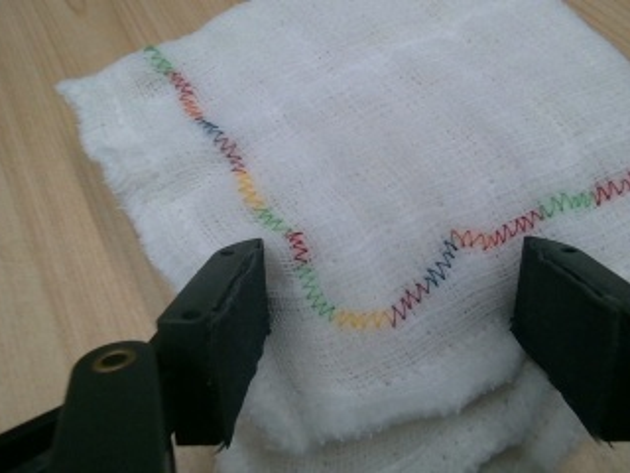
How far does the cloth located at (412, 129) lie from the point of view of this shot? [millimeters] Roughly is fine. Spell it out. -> One hundred eleven millimetres.
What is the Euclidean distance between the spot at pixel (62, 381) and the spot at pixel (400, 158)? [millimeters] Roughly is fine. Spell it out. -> One hundred two millimetres.
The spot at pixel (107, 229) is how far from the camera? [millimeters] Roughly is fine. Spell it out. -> One hundred thirty-two millimetres.
